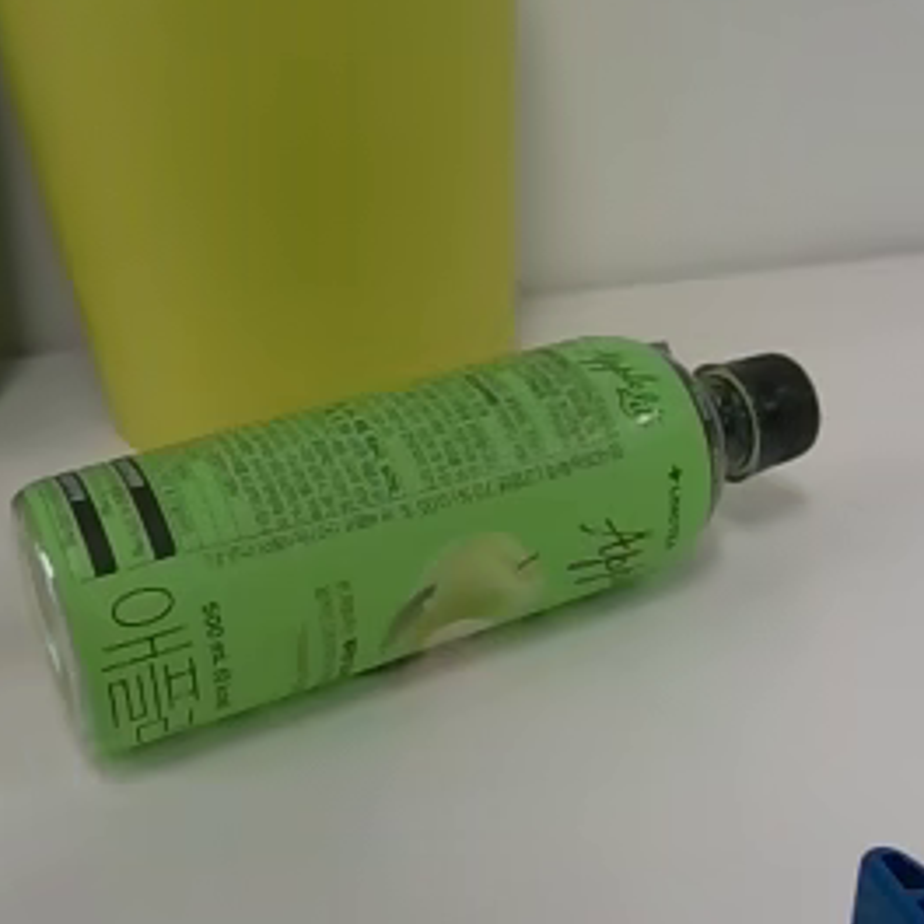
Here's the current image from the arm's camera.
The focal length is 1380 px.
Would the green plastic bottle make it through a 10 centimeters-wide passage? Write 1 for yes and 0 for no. 1
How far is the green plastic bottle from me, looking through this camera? 30.5 centimeters
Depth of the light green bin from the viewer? 40.9 centimeters
